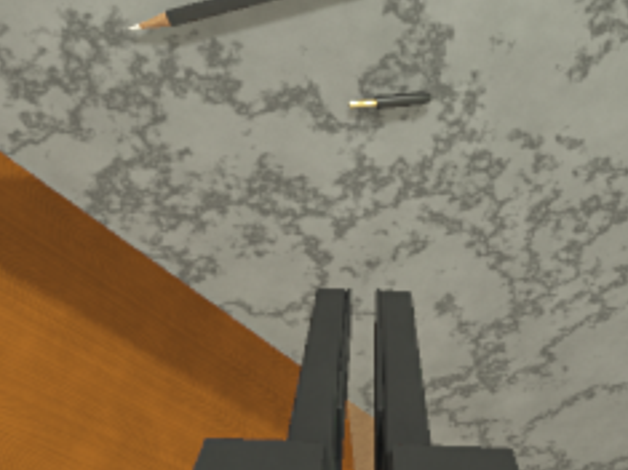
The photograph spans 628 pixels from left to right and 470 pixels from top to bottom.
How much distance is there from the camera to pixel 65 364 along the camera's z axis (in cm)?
68.0

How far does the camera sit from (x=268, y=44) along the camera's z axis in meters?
0.27

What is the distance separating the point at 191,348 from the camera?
0.87 m

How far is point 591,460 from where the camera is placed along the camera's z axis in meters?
0.68

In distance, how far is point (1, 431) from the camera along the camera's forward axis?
0.59 metres

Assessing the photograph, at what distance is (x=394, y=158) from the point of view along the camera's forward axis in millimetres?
333

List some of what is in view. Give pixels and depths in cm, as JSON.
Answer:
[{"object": "plug", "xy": [394, 100], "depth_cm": 29.3}]

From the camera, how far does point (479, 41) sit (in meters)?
0.28

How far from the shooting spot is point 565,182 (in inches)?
13.94
